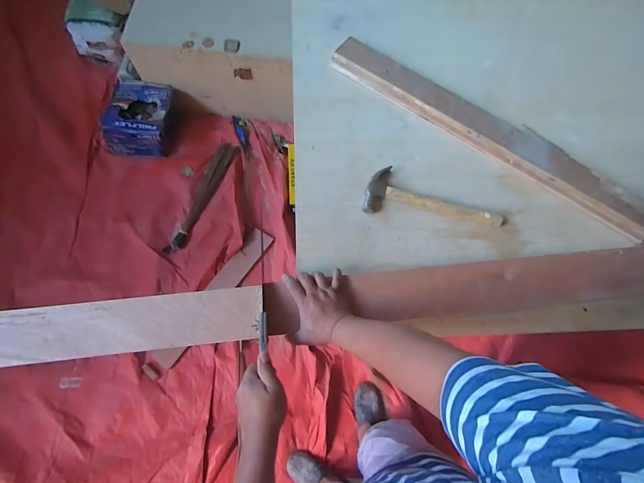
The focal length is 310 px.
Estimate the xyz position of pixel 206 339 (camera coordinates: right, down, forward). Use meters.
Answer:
(-0.220, 0.186, 0.598)

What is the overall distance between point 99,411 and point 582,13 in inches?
85.65

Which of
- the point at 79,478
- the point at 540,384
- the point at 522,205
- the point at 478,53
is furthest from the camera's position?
the point at 79,478

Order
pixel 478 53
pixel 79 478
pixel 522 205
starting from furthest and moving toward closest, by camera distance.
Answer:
1. pixel 79 478
2. pixel 478 53
3. pixel 522 205

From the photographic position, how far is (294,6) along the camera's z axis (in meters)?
0.934

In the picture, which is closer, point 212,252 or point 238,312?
point 238,312

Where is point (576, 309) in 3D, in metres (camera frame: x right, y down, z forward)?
(0.548, 0.146, 0.683)

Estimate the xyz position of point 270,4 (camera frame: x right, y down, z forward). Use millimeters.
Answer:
(-246, -1143, 1508)

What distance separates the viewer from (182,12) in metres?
1.417

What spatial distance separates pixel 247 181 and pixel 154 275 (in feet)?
2.001

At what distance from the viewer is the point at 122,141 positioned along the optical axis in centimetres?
148.6

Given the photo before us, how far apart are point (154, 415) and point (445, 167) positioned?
1.380 metres

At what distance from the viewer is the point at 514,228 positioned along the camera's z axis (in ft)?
2.403

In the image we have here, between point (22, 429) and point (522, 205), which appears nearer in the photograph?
point (522, 205)

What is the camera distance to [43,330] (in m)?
0.587

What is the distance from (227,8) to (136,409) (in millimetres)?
1800

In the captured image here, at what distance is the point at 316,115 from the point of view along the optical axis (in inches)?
31.65

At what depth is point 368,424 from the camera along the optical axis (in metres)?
1.214

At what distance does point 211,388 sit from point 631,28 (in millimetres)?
1885

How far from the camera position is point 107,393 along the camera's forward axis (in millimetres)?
1252

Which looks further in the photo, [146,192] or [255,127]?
[255,127]

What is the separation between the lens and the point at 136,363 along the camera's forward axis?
1271 mm

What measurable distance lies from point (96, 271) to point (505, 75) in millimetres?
1718
